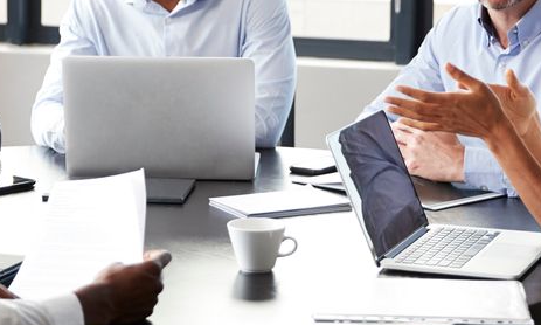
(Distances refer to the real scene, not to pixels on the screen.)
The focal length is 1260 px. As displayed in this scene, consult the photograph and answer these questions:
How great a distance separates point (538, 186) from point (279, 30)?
1.35 meters

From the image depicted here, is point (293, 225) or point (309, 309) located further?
point (293, 225)

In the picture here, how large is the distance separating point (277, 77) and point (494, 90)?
0.88m

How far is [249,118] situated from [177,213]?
307 mm

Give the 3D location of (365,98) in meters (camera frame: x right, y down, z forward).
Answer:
(0.32, -0.22, 4.34)

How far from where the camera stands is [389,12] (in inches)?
178

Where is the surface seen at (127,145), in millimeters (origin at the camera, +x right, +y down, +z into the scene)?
(-278, -33, 2453)

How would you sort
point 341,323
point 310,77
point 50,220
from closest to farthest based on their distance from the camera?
point 341,323
point 50,220
point 310,77

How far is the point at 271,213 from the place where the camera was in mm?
2238

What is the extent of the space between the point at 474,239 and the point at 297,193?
1.42 ft

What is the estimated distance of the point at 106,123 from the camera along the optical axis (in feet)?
7.97

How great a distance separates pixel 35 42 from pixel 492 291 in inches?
130

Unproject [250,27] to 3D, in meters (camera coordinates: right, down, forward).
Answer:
(-0.05, -0.34, 3.20)

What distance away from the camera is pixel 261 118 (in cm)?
295

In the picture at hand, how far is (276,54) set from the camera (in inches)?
123

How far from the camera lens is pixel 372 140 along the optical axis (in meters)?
2.10

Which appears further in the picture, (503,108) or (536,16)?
(536,16)

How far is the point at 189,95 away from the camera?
241cm

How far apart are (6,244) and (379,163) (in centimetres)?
62

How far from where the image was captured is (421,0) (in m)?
4.44

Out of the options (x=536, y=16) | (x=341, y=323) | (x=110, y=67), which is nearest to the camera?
(x=341, y=323)

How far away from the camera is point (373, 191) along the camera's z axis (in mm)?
2016

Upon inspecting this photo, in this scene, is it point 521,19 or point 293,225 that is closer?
point 293,225
